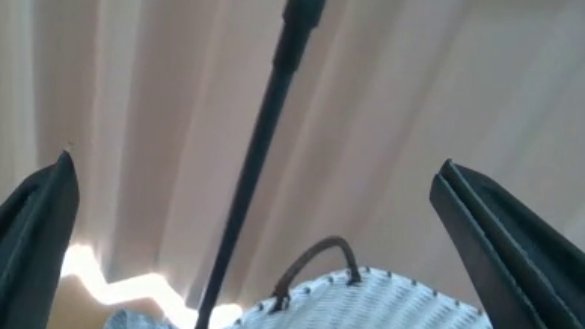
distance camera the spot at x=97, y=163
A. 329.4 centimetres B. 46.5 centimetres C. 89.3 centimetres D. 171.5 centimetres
C. 89.3 centimetres
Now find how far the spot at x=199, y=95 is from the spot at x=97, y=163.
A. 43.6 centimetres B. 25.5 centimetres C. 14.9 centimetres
B. 25.5 centimetres
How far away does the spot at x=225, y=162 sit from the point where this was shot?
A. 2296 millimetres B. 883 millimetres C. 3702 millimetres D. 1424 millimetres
B. 883 millimetres
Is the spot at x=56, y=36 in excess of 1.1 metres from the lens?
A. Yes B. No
B. No
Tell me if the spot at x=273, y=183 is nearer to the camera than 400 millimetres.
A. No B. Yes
A. No
